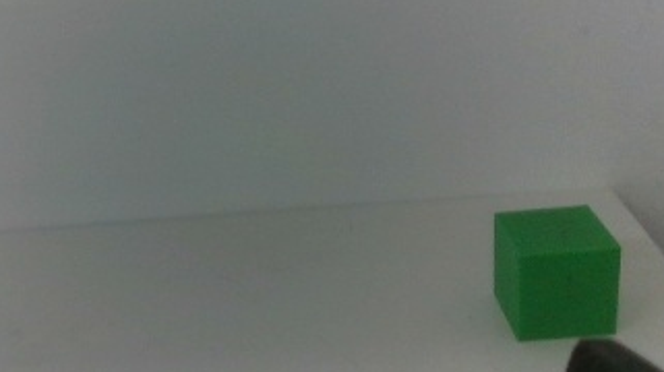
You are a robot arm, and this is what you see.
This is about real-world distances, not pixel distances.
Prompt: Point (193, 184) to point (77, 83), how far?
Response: ~10.9 centimeters

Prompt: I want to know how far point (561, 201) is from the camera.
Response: About 66.5 centimeters from the camera.

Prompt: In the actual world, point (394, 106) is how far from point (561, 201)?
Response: I get 13.1 centimeters.

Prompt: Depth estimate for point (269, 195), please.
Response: The camera is 67.1 centimeters from point (269, 195).

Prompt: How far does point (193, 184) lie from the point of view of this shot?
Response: The camera is 66.3 centimeters from point (193, 184).

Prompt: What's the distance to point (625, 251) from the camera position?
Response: Somewhere near 57.9 centimeters.

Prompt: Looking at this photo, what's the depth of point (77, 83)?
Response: 62.6 centimeters from the camera.

